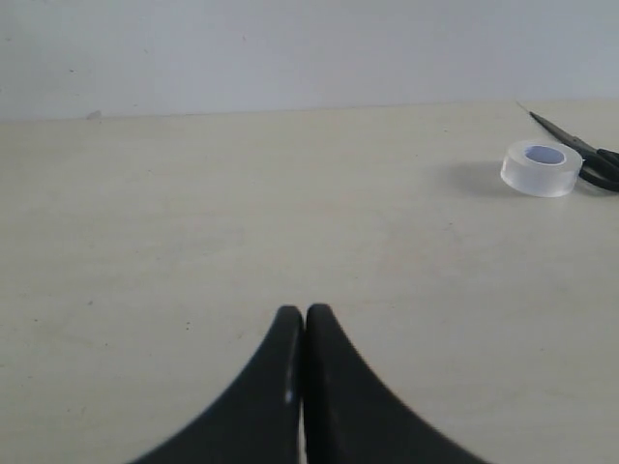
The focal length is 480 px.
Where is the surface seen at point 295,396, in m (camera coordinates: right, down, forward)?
(-0.002, 0.031, 0.080)

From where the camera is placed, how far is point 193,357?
12.56 inches

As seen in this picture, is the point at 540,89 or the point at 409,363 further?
the point at 540,89

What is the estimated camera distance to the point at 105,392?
0.979ft

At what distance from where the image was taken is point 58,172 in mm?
528

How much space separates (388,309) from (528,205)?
8.02 inches

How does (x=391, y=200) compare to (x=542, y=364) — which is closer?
(x=542, y=364)

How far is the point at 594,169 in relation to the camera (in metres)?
0.50

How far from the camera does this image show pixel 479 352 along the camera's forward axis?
1.039 ft

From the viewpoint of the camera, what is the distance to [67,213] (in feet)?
1.52

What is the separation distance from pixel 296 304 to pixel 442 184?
0.22 meters

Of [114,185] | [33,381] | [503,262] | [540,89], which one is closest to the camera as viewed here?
[33,381]

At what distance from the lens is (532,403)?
28.5 cm

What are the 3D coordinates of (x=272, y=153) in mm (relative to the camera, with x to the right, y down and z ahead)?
(-42, -68, 557)

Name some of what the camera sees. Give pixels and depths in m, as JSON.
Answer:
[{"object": "beige table", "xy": [243, 214], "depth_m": 0.457}]

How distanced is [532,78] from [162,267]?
1.792 feet

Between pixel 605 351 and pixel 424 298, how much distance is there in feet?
0.39

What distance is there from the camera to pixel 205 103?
2.117 feet
